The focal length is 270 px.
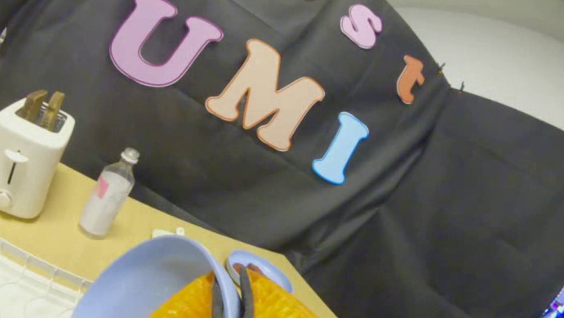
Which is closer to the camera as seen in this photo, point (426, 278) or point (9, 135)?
point (9, 135)

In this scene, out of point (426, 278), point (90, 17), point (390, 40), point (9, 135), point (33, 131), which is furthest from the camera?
point (390, 40)

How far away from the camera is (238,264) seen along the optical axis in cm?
59.0

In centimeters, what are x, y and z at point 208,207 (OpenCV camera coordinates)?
(-23.5, 18.0, 83.1)

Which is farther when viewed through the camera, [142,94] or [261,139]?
[261,139]

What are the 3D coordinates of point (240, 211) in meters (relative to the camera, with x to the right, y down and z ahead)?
(-0.136, 0.201, 0.872)

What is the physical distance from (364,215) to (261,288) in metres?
1.10

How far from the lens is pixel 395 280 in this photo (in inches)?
37.37

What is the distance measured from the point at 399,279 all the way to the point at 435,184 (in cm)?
51.3

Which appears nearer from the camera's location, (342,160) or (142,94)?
(142,94)

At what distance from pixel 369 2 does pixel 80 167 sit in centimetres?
135.4

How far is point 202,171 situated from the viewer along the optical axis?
790 millimetres

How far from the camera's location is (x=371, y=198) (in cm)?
110.3

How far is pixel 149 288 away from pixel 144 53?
716 millimetres

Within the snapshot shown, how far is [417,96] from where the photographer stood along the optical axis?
1.20 metres

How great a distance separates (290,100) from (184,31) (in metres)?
0.42

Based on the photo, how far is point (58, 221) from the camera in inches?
12.87

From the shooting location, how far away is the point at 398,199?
1159 mm

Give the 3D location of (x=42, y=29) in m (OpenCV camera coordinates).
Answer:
(-0.658, -0.452, 0.433)

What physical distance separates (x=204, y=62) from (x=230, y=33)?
5.58 inches

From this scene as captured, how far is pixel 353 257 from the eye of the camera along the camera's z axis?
1102 mm

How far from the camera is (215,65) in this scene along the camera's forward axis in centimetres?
73.3

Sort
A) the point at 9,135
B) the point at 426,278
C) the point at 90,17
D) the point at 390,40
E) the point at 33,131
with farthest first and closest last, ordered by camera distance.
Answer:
the point at 390,40 → the point at 426,278 → the point at 90,17 → the point at 33,131 → the point at 9,135
